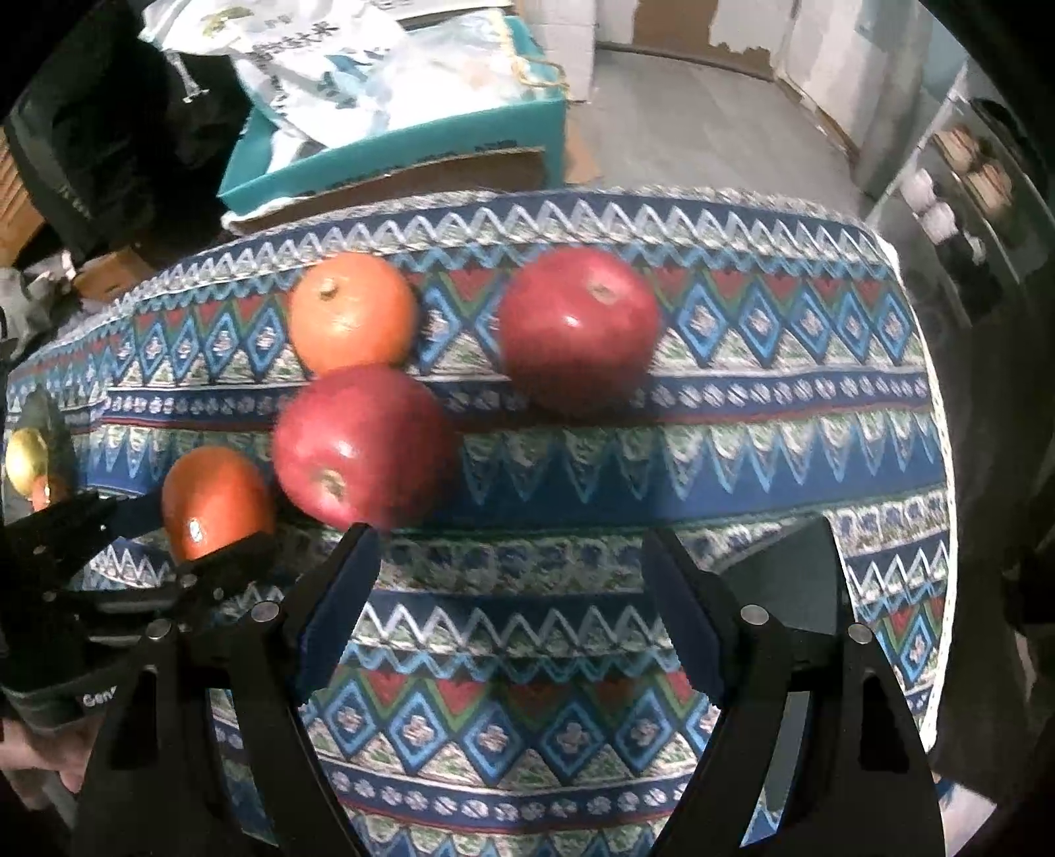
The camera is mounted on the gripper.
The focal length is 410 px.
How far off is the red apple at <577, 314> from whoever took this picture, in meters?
0.140 meters
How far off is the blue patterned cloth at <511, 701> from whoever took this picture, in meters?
0.155 meters
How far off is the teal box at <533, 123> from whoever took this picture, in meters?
0.292 meters
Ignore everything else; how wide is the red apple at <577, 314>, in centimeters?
6.4 centimeters
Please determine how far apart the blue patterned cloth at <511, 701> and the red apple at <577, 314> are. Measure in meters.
0.168 meters
